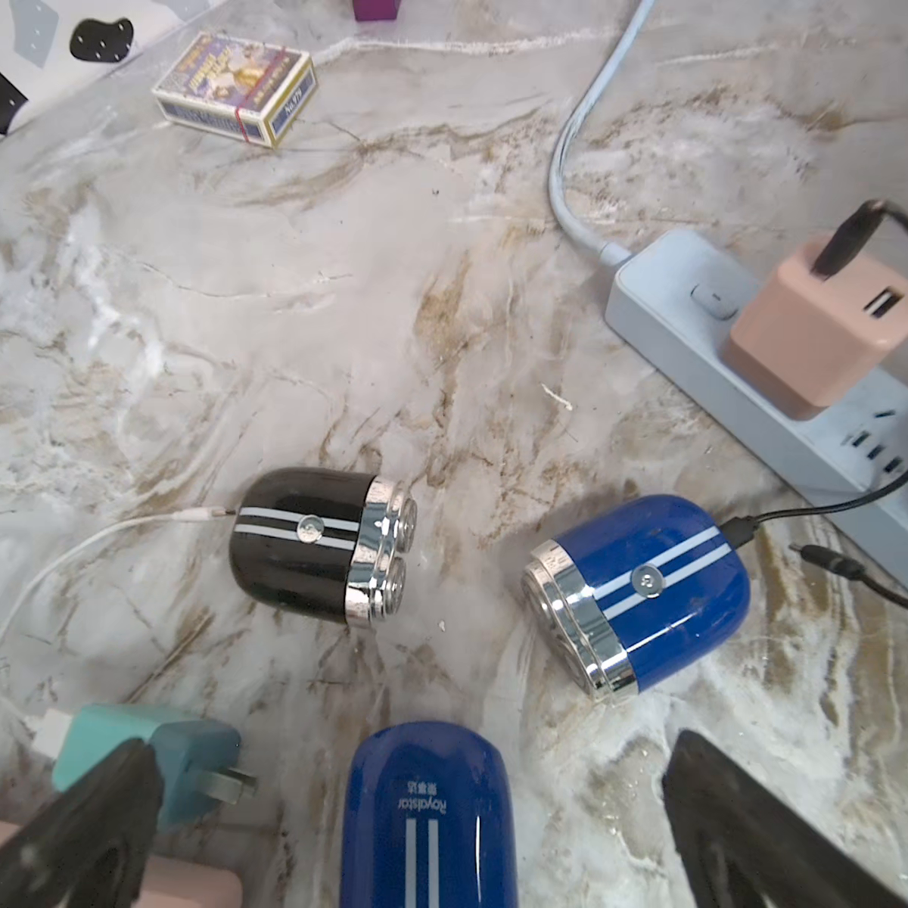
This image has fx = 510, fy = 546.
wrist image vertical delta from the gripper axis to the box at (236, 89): Up 0.143 metres
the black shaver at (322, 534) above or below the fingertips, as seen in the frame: Above
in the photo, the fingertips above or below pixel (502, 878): Above
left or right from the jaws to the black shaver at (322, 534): Left
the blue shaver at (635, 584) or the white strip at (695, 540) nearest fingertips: The blue shaver
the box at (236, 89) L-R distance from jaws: Left 0.107 metres
